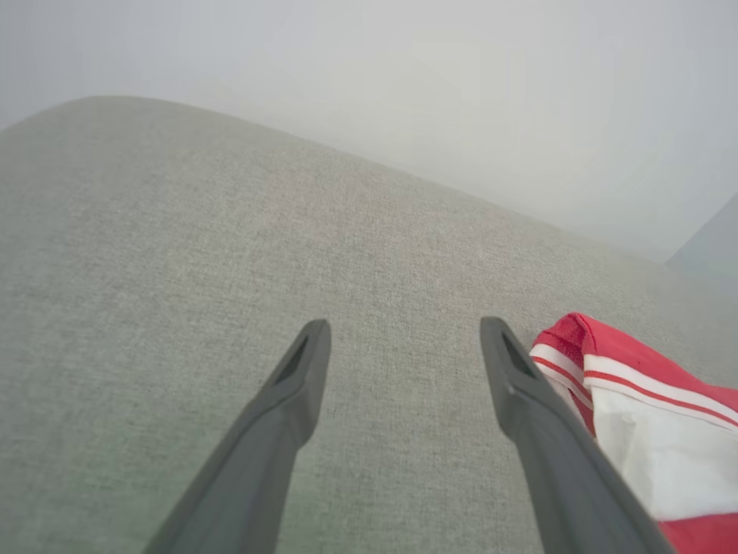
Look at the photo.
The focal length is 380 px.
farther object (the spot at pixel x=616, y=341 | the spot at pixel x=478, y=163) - the spot at pixel x=478, y=163
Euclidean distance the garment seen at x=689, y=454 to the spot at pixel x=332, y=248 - 233 mm
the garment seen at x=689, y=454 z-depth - 160 mm
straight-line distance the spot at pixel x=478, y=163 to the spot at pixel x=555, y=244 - 271 mm
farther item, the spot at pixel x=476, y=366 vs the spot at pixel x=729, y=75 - the spot at pixel x=729, y=75
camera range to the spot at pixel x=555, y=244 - 361 mm
